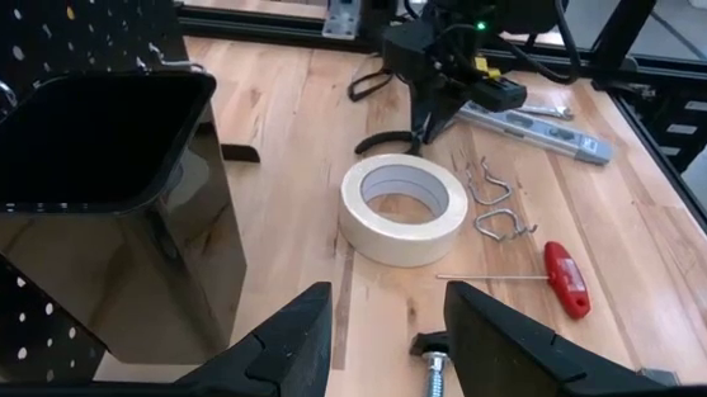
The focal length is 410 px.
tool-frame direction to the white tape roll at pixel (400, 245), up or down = down
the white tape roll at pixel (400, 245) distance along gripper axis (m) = 0.22
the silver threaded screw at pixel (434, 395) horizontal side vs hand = right
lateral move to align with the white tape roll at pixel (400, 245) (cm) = right by 3
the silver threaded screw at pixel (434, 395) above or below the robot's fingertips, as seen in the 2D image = below
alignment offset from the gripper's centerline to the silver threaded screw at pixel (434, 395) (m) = right by 0.04; down by 0.14
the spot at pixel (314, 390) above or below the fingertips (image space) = below
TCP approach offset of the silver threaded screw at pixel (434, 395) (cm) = 13
